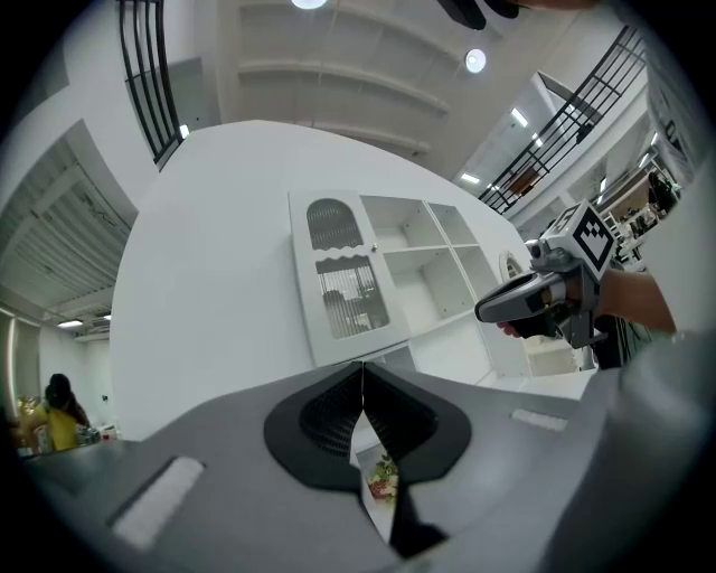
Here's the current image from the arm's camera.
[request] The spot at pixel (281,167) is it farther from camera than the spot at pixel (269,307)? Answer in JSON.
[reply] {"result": true}
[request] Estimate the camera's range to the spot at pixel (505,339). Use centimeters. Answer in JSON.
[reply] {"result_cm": 77.1}
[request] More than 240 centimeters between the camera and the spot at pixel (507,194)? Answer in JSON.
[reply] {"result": true}
